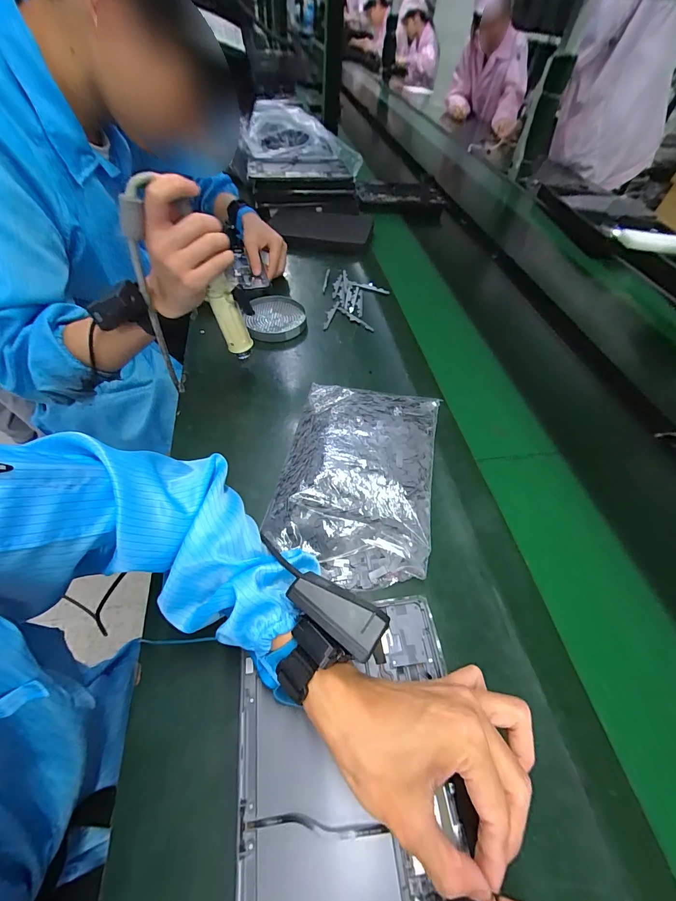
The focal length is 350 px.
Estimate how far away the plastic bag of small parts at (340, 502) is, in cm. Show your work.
Opposite edges: (349, 387), (349, 590)
Actual size ≈ 25.0 cm
Size in pixels = 590 − 387 = 203 px
Depth = focal length × actual size ÷ size in pixels = 350 × 25.0 ÷ 203 = 43.1 cm
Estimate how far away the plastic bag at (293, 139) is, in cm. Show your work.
Opposite edges: (242, 152), (358, 152)
Actual size ≈ 30.7 cm
Size in pixels = 358 − 242 = 116 px
Depth = focal length × actual size ÷ size in pixels = 350 × 30.7 ÷ 116 = 92.6 cm
